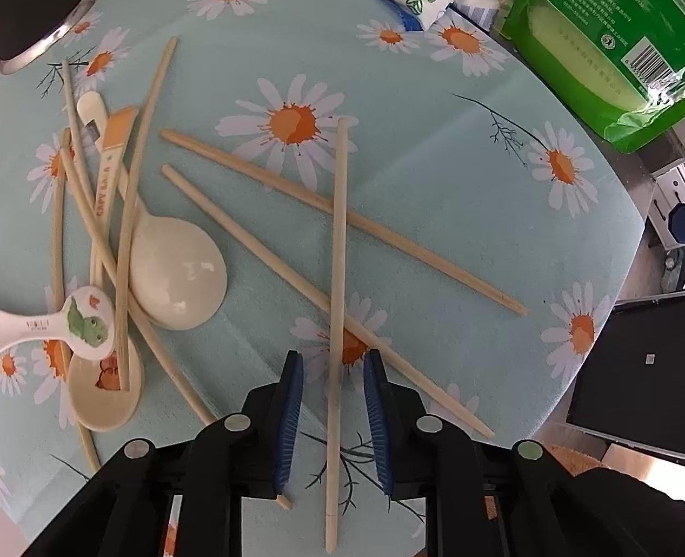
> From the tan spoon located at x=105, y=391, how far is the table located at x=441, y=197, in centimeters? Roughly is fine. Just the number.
18
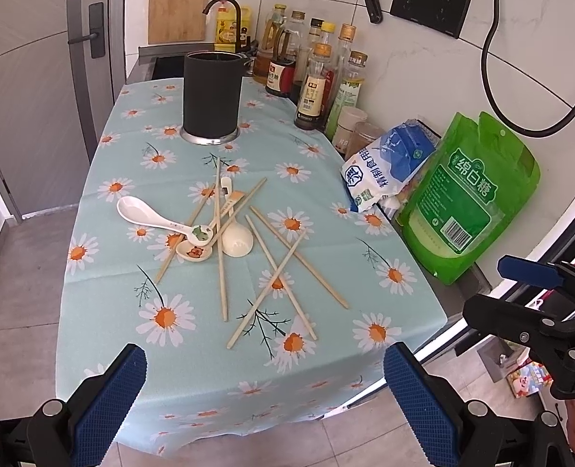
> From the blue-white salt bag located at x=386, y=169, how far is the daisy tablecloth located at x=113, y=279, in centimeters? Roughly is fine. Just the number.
42
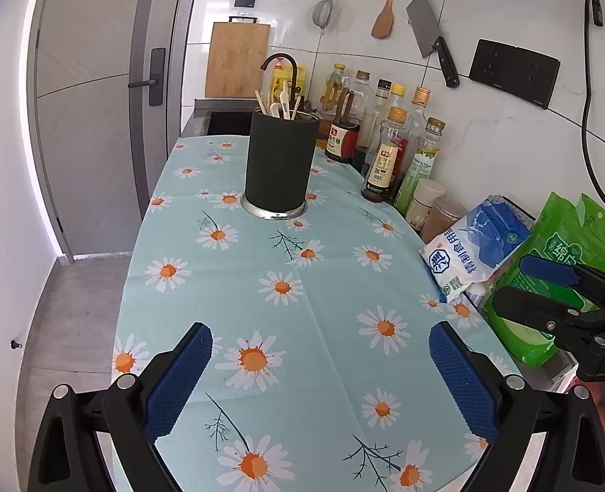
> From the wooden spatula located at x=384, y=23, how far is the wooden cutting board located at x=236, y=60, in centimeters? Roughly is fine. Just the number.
69
